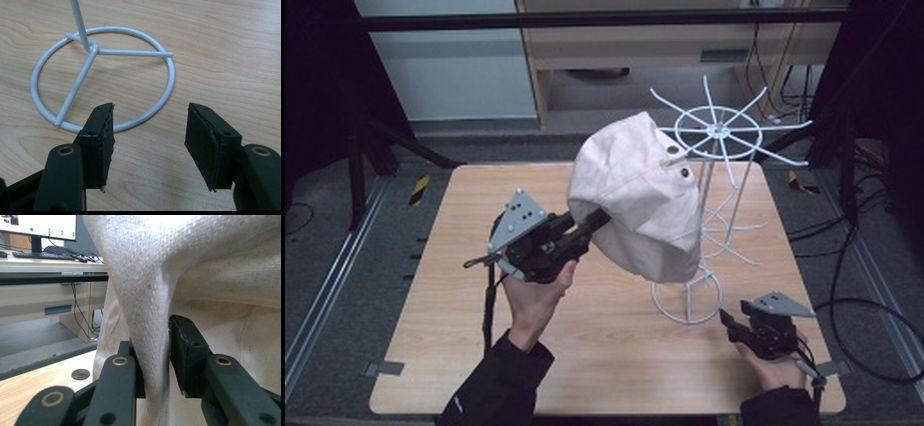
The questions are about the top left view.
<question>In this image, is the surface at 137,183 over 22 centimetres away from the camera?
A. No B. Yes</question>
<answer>A. No</answer>
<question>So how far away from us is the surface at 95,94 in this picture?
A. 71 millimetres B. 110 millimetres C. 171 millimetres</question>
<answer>C. 171 millimetres</answer>
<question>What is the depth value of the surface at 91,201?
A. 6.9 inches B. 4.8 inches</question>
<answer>B. 4.8 inches</answer>
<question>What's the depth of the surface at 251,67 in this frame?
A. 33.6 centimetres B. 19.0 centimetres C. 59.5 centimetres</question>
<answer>B. 19.0 centimetres</answer>
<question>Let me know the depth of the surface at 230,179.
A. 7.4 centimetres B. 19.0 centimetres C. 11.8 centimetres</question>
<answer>A. 7.4 centimetres</answer>
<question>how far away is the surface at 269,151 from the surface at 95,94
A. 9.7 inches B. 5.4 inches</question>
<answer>B. 5.4 inches</answer>
